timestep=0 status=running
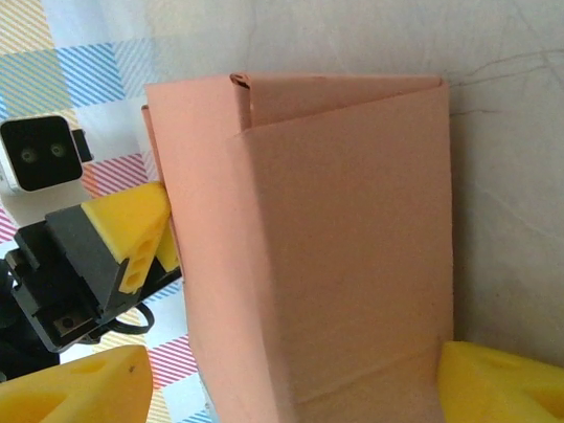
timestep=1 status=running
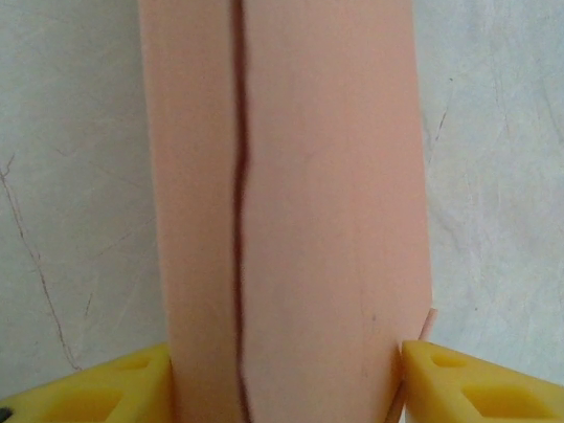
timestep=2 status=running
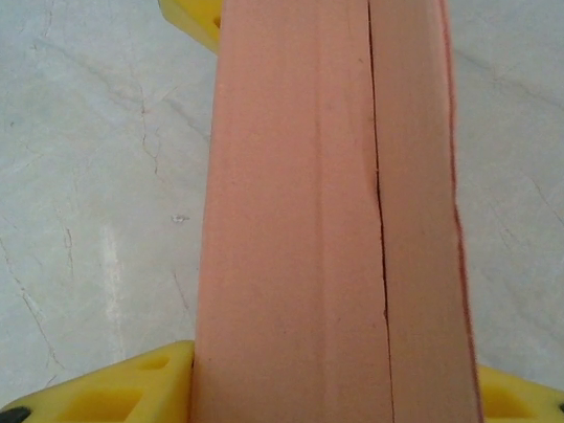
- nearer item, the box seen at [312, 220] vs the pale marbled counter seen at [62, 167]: box
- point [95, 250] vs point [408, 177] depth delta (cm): 18.3
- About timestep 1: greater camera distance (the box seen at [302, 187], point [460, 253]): point [460, 253]
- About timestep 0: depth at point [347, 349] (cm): 8.4
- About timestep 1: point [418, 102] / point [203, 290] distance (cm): 16.4
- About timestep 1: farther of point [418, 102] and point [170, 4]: point [418, 102]
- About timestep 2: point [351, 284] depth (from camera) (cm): 8.2
